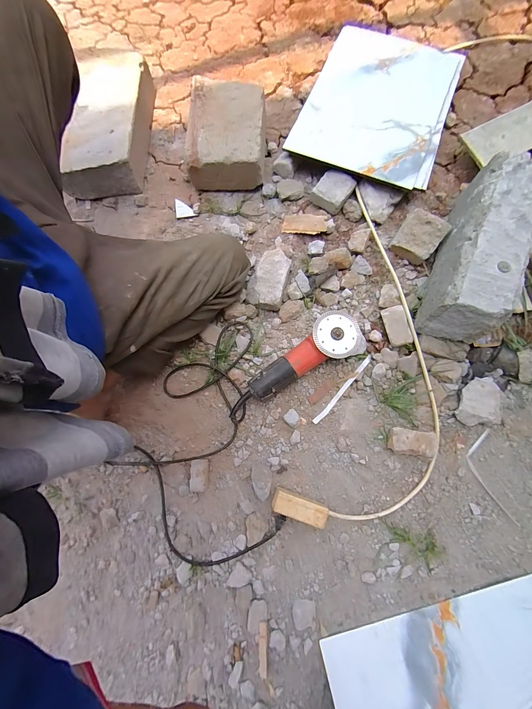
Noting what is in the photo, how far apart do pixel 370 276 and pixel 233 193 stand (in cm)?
46.2

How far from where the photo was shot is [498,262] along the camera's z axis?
542mm

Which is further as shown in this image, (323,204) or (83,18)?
(83,18)

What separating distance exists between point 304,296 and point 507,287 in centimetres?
41.2

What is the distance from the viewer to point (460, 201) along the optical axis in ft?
2.31

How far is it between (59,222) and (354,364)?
637 mm

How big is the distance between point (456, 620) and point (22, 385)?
801mm

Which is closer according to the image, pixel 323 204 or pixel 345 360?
pixel 345 360

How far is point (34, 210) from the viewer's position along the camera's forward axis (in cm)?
42.5

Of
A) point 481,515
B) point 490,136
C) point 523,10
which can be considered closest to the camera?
point 481,515

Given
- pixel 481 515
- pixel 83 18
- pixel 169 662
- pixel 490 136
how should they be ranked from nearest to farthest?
pixel 169 662, pixel 481 515, pixel 490 136, pixel 83 18

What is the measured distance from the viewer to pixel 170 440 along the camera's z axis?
0.62 meters

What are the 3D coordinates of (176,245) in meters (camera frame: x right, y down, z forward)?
(-0.178, -0.217, 0.543)

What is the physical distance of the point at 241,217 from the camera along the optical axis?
2.558 ft

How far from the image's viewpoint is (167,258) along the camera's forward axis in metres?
0.52

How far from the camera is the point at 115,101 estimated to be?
73.6 centimetres

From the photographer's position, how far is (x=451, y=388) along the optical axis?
65.3cm

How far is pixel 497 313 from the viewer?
0.53 m

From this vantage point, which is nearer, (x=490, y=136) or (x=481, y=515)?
(x=481, y=515)

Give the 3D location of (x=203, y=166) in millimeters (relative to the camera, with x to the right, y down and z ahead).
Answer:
(-162, -491, 709)

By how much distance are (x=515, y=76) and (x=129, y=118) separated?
3.712 ft

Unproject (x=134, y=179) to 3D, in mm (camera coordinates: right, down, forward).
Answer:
(-362, -482, 750)

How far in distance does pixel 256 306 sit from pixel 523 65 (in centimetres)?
109.5
